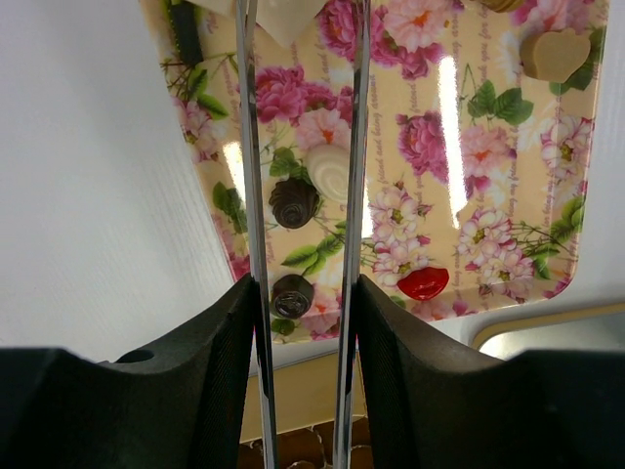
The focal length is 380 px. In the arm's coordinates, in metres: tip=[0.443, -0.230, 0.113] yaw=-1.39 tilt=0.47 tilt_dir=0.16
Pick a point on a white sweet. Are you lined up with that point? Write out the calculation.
White sweet: pixel (326, 160)
Going straight down, the gripper lands at: (304, 216)
Error right in the image ≈ 0.012 m
Error up in the image ≈ 0.031 m
Image right, in the arm's axes = (cos(yaw), sin(yaw)) = (cos(-1.39), sin(-1.39)) = (0.180, -0.984)
Image up, in the arm's axes = (-sin(yaw), cos(yaw)) = (0.984, 0.180)
Move = error right × image right + error up × image up = 0.012 × (0.180, -0.984) + 0.031 × (0.984, 0.180) = (0.033, -0.006) m
Target = tip + move = (0.443, -0.230) + (0.033, -0.006) = (0.476, -0.236) m
Length of the move = √(0.033² + (-0.006)²) = 0.034 m
Lined up (within 0.02 m)? 0.034 ≥ 0.02, so no
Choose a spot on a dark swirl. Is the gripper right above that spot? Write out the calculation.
Dark swirl: pixel (294, 199)
Going straight down, the gripper lands at: (304, 216)
Error right in the image ≈ -0.006 m
Error up in the image ≈ 0.009 m
Image right, in the arm's axes = (cos(yaw), sin(yaw)) = (cos(-1.39), sin(-1.39)) = (0.180, -0.984)
Image up, in the arm's axes = (-sin(yaw), cos(yaw)) = (0.984, 0.180)
Move = error right × image right + error up × image up = -0.006 × (0.180, -0.984) + 0.009 × (0.984, 0.180) = (0.008, 0.008) m
Target = tip + move = (0.443, -0.230) + (0.008, 0.008) = (0.451, -0.222) m
Length of the move = √(0.008² + 0.008²) = 0.011 m
Lined up (within 0.02 m)? 0.011 < 0.02, so yes
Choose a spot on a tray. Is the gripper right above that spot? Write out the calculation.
Tray: pixel (479, 153)
Going straight down, the gripper lands at: (304, 216)
Error right in the image ≈ 0.100 m
Error up in the image ≈ 0.034 m
Image right, in the arm's axes = (cos(yaw), sin(yaw)) = (cos(-1.39), sin(-1.39)) = (0.180, -0.984)
Image up, in the arm's axes = (-sin(yaw), cos(yaw)) = (0.984, 0.180)
Move = error right × image right + error up × image up = 0.100 × (0.180, -0.984) + 0.034 × (0.984, 0.180) = (0.051, -0.092) m
Target = tip + move = (0.443, -0.230) + (0.051, -0.092) = (0.494, -0.322) m
Length of the move = √(0.051² + (-0.092)²) = 0.105 m
Lined up (within 0.02 m)? 0.105 ≥ 0.02, so no
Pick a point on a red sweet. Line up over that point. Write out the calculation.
Red sweet: pixel (424, 283)
Going straight down, the gripper lands at: (304, 216)
Error right in the image ≈ 0.076 m
Error up in the image ≈ -0.050 m
Image right, in the arm's axes = (cos(yaw), sin(yaw)) = (cos(-1.39), sin(-1.39)) = (0.180, -0.984)
Image up, in the arm's axes = (-sin(yaw), cos(yaw)) = (0.984, 0.180)
Move = error right × image right + error up × image up = 0.076 × (0.180, -0.984) + (-0.050) × (0.984, 0.180) = (-0.036, -0.084) m
Target = tip + move = (0.443, -0.230) + (-0.036, -0.084) = (0.407, -0.314) m
Length of the move = √((-0.036)² + (-0.084)²) = 0.091 m
Lined up before moving (within 0.02 m)? 0.091 ≥ 0.02, so no
